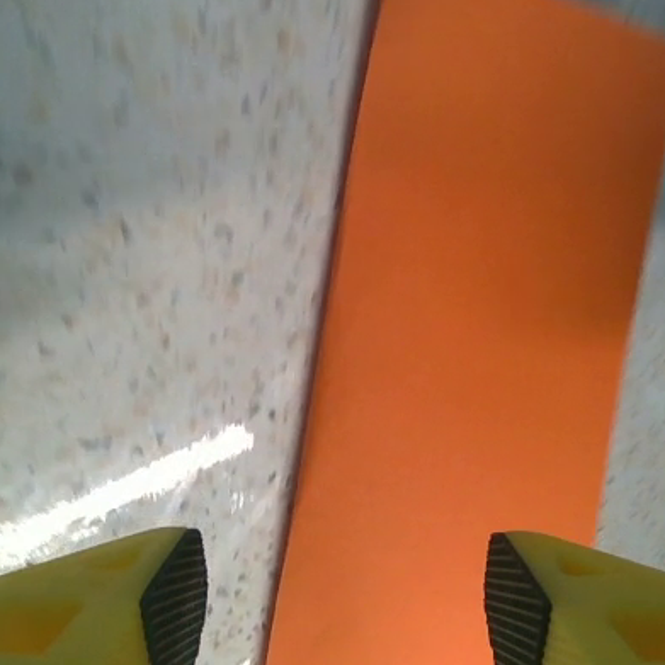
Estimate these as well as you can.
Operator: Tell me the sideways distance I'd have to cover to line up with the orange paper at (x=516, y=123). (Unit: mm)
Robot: 45 mm right.
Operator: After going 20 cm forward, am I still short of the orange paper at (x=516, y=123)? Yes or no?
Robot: No
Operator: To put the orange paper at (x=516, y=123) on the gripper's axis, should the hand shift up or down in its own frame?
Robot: Up.
